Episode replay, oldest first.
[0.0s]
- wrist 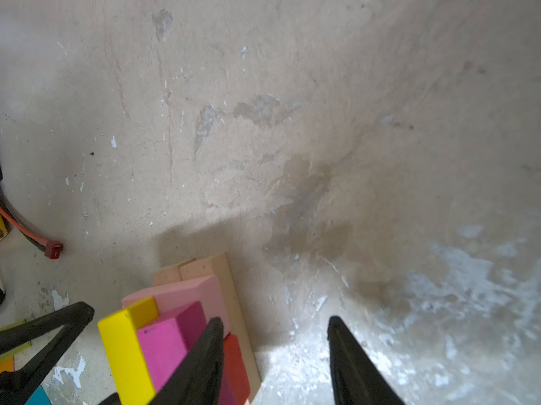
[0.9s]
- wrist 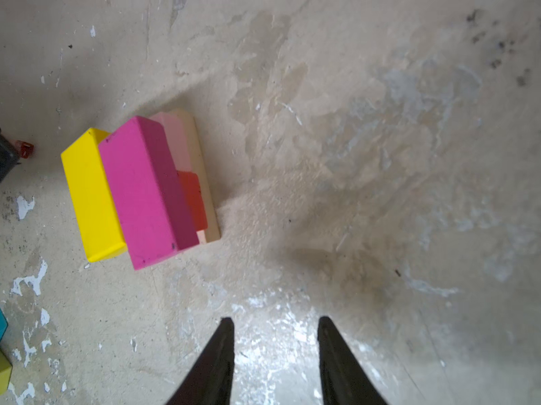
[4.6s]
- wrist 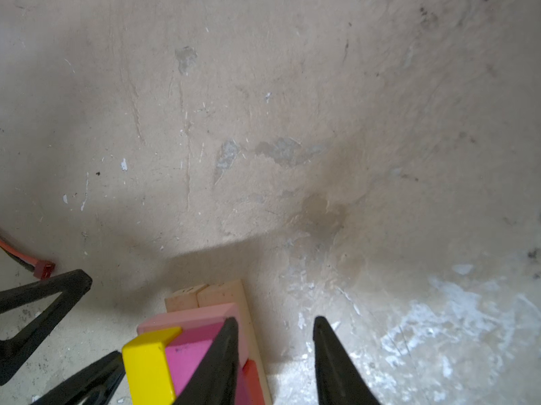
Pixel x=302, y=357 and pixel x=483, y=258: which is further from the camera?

Pixel x=302, y=357.

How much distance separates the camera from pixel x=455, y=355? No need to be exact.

110 millimetres.

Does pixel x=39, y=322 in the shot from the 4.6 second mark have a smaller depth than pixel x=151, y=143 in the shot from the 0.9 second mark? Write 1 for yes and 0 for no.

0

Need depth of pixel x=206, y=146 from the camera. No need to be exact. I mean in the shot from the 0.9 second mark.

143 millimetres.

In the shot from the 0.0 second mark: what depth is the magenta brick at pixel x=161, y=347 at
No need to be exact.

101 millimetres.

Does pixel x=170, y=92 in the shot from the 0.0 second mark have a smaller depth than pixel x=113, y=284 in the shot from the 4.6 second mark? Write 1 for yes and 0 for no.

1

